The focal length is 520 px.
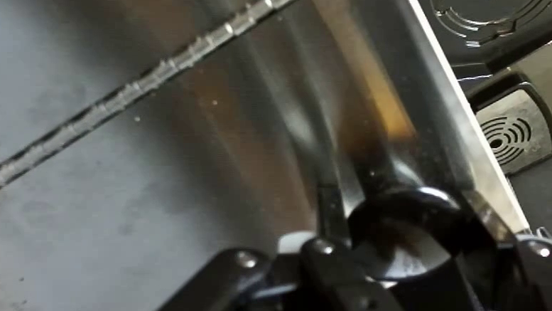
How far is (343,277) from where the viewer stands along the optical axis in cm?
11.2

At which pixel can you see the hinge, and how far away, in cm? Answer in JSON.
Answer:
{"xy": [169, 66], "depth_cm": 14.5}

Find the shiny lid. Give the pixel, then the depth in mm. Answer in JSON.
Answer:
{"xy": [172, 164], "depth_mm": 163}

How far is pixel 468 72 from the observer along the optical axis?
2.134 ft

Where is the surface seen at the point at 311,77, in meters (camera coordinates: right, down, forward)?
(0.010, -0.022, 0.146)

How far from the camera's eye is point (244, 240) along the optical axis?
7.04 inches

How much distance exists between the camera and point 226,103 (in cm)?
15.1

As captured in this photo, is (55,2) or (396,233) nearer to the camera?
(55,2)

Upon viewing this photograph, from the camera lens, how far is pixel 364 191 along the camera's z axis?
165 millimetres

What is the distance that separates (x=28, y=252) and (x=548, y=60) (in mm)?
667

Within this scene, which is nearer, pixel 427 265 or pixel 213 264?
pixel 213 264

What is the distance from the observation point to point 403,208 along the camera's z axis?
153 mm

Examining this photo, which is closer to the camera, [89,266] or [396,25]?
[396,25]

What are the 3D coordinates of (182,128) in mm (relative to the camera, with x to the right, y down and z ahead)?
(-27, -8, 156)

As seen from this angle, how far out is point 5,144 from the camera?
16.1 cm

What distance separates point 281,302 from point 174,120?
6.5 cm

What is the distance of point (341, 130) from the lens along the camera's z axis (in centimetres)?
15.4

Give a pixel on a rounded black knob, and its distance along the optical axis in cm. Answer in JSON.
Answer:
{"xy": [382, 220], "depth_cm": 15.4}

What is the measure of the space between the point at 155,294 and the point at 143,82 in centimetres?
8.8

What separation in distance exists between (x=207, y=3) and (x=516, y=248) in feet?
0.323
